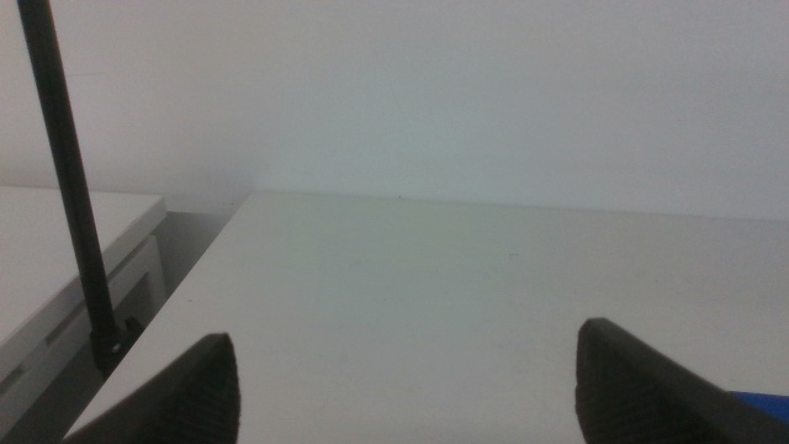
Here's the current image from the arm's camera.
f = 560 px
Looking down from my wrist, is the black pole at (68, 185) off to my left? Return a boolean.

True

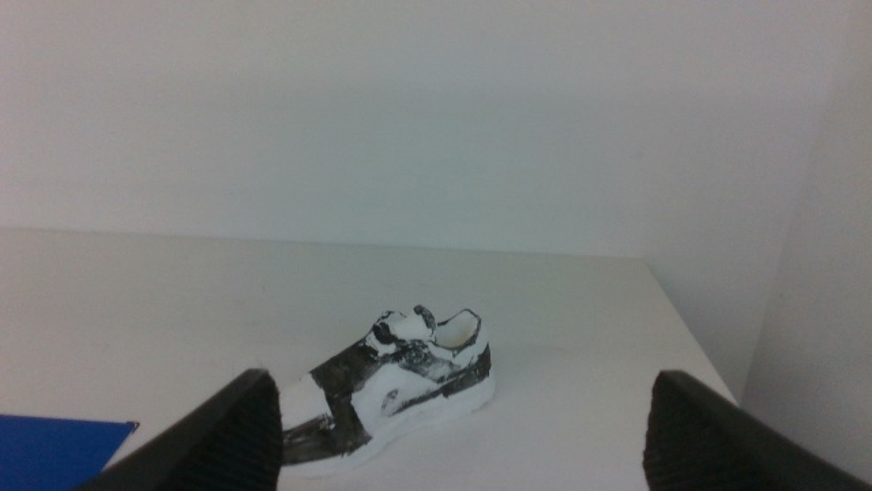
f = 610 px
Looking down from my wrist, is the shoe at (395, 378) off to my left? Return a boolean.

True

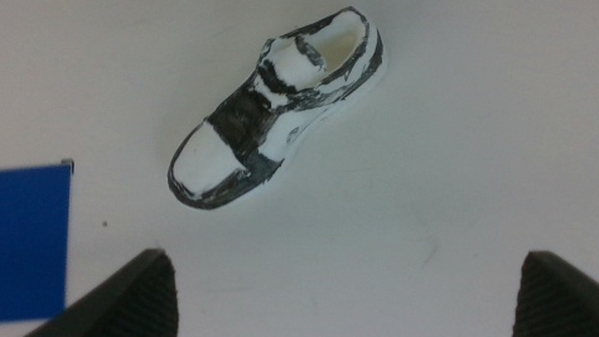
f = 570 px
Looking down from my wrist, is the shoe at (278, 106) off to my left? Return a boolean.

True

